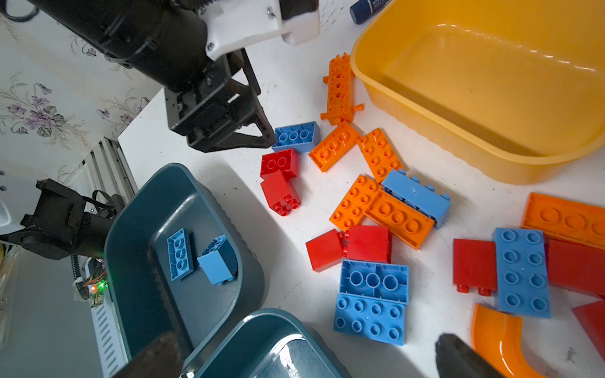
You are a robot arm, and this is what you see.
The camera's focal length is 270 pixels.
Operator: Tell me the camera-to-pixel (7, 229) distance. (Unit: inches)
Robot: About 12.4 inches.
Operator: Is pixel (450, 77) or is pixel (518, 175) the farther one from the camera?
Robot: I think pixel (450, 77).
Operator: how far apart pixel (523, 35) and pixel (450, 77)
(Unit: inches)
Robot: Roughly 2.9 inches.
